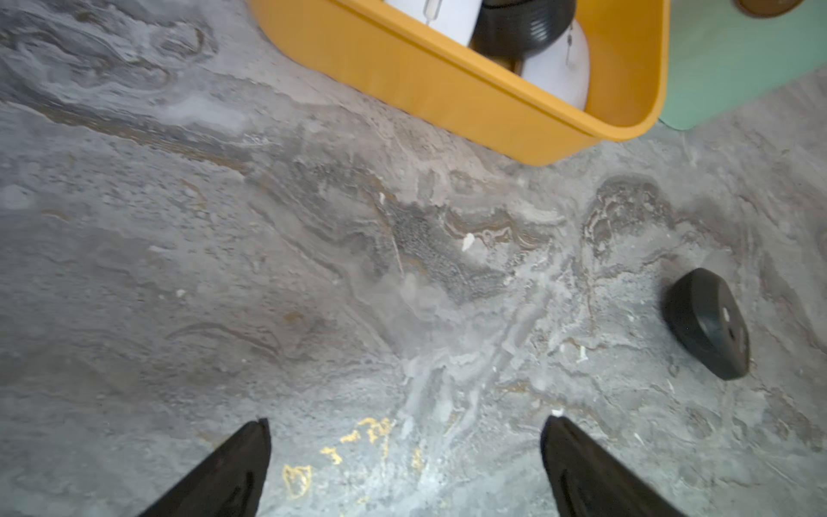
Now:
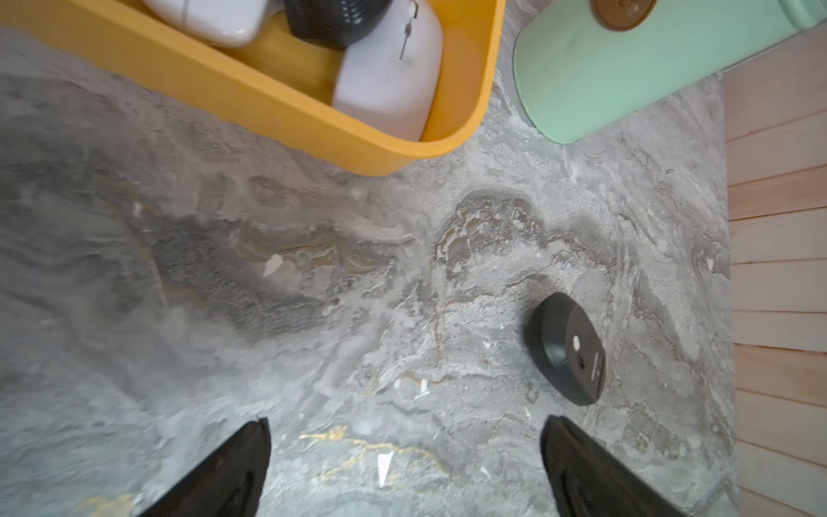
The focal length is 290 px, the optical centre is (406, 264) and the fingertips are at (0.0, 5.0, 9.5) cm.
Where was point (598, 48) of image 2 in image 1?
[739, 34]
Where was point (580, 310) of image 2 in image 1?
[725, 284]
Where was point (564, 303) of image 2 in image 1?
[710, 276]
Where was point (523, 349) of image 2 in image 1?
[663, 324]
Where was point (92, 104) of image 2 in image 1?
[353, 121]
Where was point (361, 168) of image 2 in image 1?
[534, 157]
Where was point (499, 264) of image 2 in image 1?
[635, 244]
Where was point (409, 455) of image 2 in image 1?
[575, 413]
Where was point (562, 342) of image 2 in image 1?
[714, 313]
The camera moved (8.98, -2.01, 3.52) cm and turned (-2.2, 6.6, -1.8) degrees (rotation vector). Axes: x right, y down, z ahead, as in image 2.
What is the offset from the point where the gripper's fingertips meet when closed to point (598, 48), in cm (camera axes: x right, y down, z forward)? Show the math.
Same point in image 1: (739, 34)
Lens distortion: small
With the camera's turn undone = (739, 34) rotated by (2.2, -6.6, 1.8) degrees = (684, 53)
Disparity in x = 684 − 598 = 86 px
Pixels from centre = 684 − 406 = 278 px
Depth = (focal length × move right − pixels from centre × move ahead) / disparity = (290 × 8.98 − 278 × 3.52) / 86 = (2604.2 − 978.56) / 86 = 1625.64 / 86 = 18.9 cm
Right of the camera ≈ 12.6 cm
Down from the camera ≈ -13.3 cm
From the fingertips = (right, down, depth) − fingertips = (12.6, -13.3, 18.9) − (0.0, 5.0, 9.5) = (12.6, -18.3, 9.4) cm
If I closed now, would that point be between the fingertips? no
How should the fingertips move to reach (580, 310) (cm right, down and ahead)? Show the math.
Same point in image 1: (725, 284)
Lens distortion: small
With the camera's turn undone = (725, 284) rotated by (2.2, -6.6, 1.8) degrees = (658, 280)
Disparity in x = 658 − 580 = 78 px
Pixels from centre = 658 − 406 = 252 px
Depth = (focal length × move right − pixels from centre × move ahead) / disparity = (290 × 8.98 − 252 × 3.52) / 78 = (2604.2 − 887.04) / 78 = 1717.16 / 78 = 22.0 cm
Right of the camera ≈ 13.3 cm
Down from the camera ≈ 3.3 cm
From the fingertips = (right, down, depth) − fingertips = (13.3, 3.3, 22.0) − (0.0, 5.0, 9.5) = (13.3, -1.7, 12.5) cm
If I closed now, would that point be between the fingertips? no
